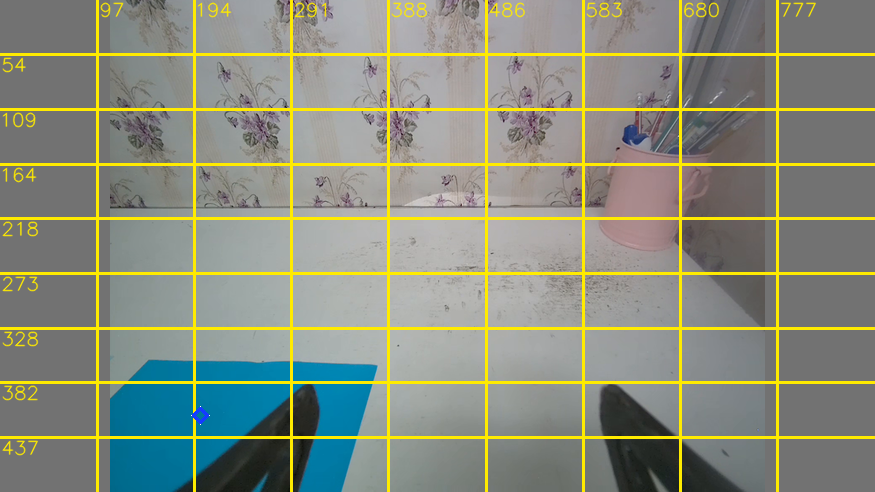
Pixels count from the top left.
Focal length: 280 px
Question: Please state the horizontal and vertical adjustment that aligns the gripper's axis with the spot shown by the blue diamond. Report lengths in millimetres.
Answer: 196 millimeters to the left / 122 millimeters down.

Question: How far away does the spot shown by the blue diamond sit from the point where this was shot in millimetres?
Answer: 217 millimeters.

